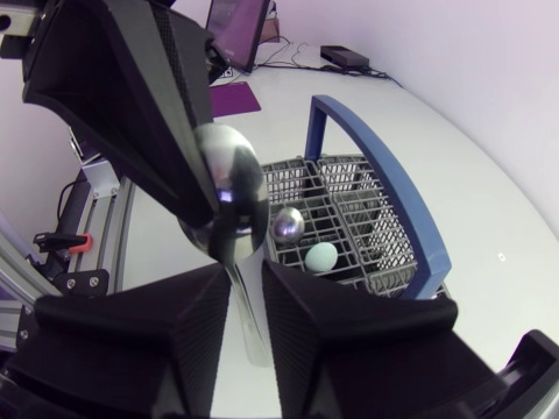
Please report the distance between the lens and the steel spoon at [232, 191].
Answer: about 7.3 cm
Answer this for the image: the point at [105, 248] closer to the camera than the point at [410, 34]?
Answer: yes
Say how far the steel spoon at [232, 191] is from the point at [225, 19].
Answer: about 127.1 cm
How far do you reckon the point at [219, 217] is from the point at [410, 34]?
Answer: about 101.0 cm
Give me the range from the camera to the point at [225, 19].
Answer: about 97.3 cm
